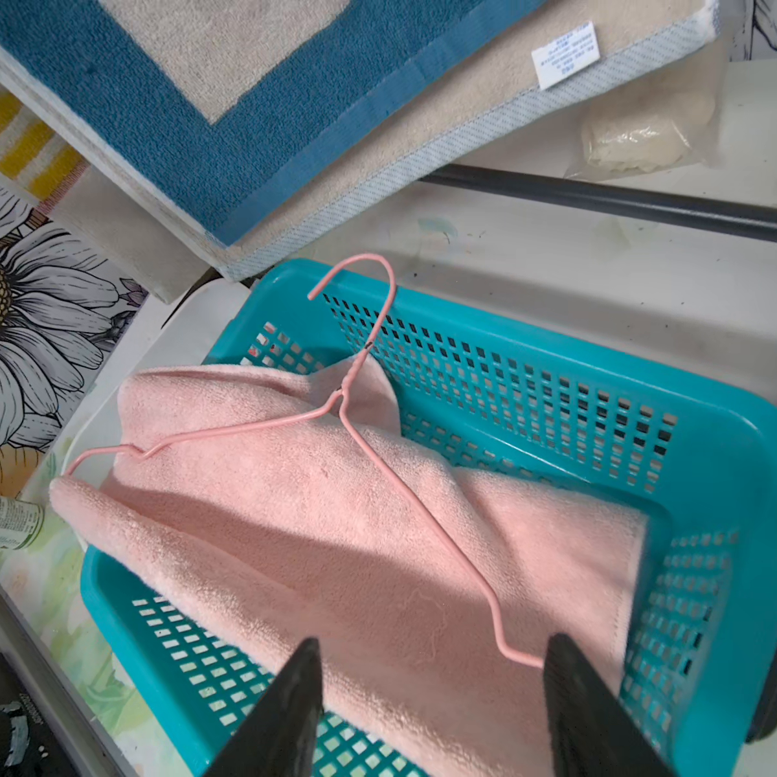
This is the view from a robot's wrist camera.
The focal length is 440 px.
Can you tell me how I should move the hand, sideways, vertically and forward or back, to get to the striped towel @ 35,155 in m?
Left 0.246 meters, up 0.098 meters, forward 0.239 meters
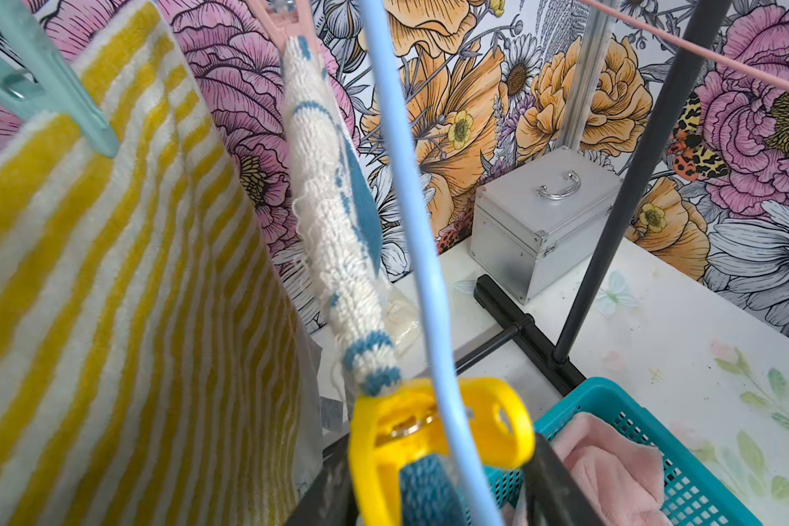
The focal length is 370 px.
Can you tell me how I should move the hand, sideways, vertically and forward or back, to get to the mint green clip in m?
Left 0.125 meters, up 0.076 meters, forward 0.065 meters
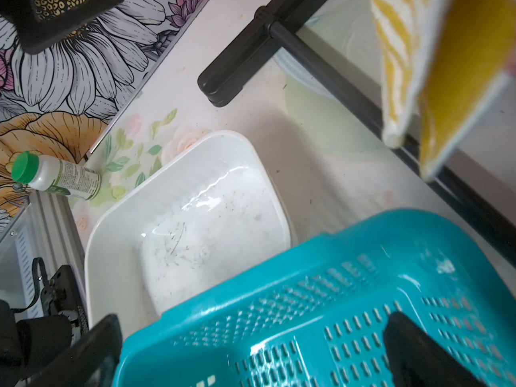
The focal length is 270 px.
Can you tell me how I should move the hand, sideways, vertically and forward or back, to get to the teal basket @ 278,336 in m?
Right 0.024 meters, down 0.163 meters, forward 0.105 meters
